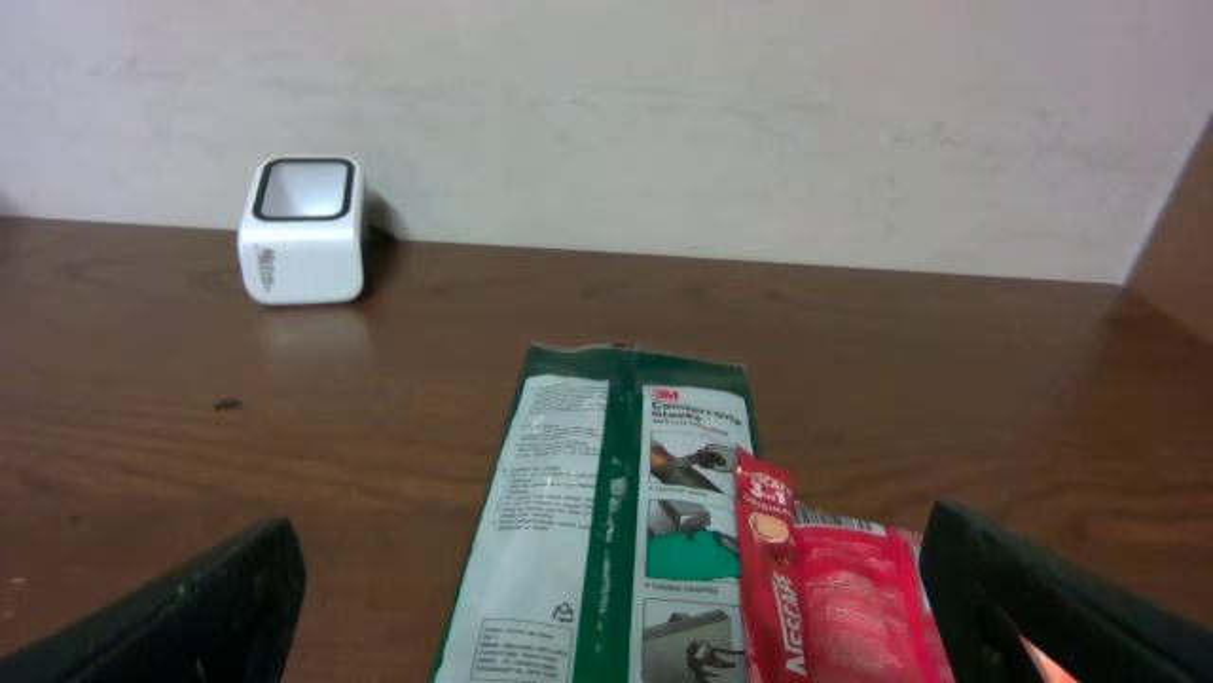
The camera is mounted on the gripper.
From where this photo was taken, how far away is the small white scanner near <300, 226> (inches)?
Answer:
It's about 18.1 inches away.
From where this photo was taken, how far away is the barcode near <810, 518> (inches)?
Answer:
It's about 11.1 inches away.
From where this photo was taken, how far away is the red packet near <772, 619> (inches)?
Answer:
It's about 9.1 inches away.
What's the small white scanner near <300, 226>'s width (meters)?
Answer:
I'd estimate 0.089 meters.
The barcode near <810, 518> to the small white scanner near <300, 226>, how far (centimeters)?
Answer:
It's about 40.3 centimeters.
